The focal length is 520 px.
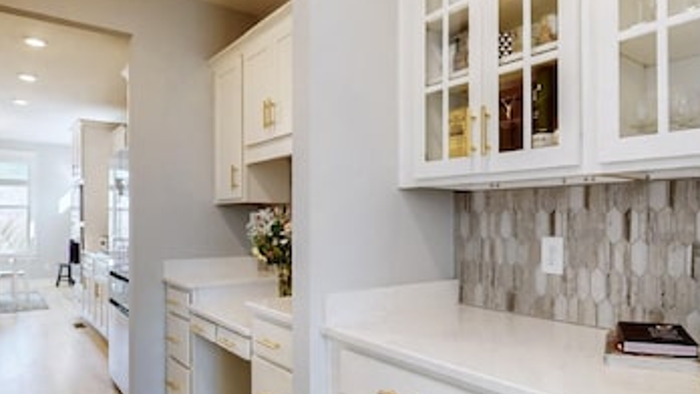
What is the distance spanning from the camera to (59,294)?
9.20 m

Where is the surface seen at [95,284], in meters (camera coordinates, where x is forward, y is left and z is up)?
(5.91, 2.69, -0.96)

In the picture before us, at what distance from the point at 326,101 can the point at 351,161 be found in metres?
0.21

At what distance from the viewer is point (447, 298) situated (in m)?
2.00

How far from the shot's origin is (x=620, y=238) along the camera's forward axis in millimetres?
1506

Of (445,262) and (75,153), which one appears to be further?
(75,153)

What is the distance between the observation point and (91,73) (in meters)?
5.40

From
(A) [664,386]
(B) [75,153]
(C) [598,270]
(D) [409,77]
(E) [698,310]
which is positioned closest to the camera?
(A) [664,386]

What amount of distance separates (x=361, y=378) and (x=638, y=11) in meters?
1.25

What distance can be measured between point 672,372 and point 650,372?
0.17 feet

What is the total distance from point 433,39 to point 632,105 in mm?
777

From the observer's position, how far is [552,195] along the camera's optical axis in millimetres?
1720

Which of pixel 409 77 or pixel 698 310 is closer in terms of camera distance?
pixel 698 310

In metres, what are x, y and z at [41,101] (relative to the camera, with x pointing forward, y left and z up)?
(6.75, 3.63, 1.12)

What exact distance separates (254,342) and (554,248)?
128 centimetres

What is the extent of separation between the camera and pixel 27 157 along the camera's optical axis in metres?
10.3

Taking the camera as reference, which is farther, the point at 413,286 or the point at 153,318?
the point at 153,318

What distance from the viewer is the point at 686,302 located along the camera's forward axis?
4.40ft

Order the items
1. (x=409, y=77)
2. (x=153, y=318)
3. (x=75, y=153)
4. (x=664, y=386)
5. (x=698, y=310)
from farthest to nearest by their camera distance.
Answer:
(x=75, y=153)
(x=153, y=318)
(x=409, y=77)
(x=698, y=310)
(x=664, y=386)

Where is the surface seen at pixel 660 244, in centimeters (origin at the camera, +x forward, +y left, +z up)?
(140, -89, -14)

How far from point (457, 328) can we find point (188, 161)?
2.45m

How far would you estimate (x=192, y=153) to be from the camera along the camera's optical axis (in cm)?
358

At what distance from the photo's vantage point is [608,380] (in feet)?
3.57
